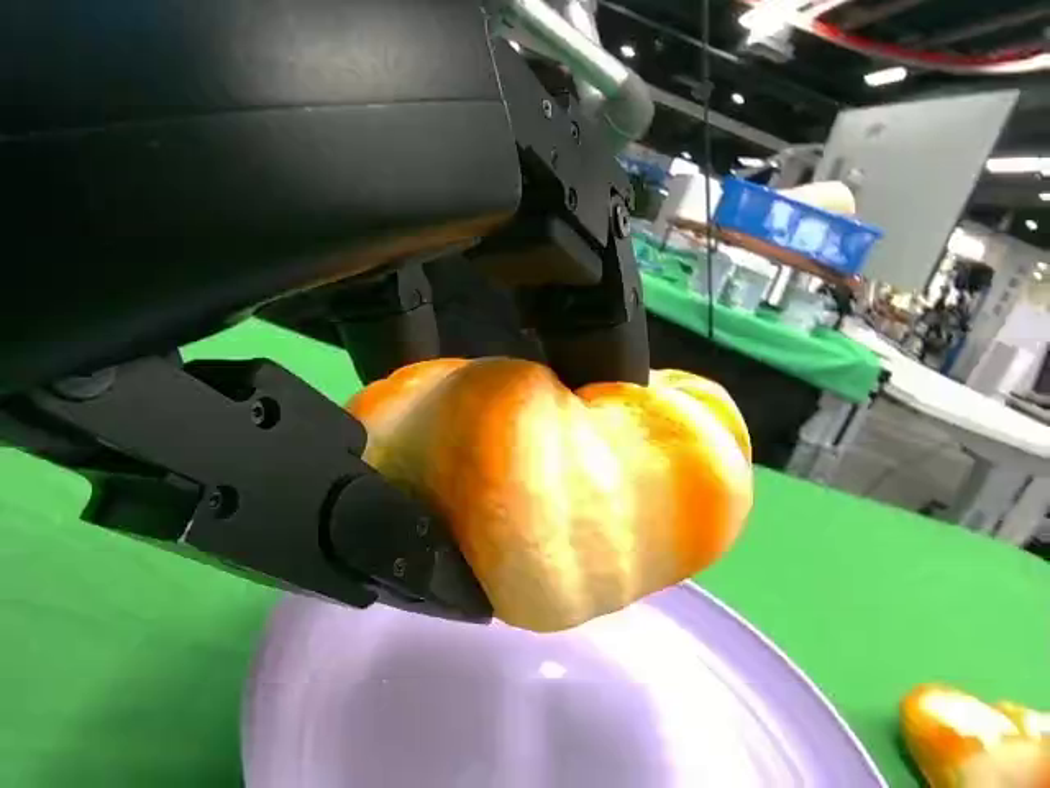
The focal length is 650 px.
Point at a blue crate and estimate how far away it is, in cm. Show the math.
Position in the image: (803, 224)
Edge pixels: (785, 250), (804, 203)
Span in pixels = √((804 - 785)² + (250 - 203)²) = 51 px
Real span ≈ 6.9 cm
Depth = focal length · real span / span in pixels = 650 · 6.9 / 51 = 87.9 cm
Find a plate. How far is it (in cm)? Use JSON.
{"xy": [689, 723], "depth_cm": 22.7}
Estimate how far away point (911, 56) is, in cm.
483.0
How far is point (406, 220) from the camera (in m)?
0.073
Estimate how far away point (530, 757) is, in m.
0.193
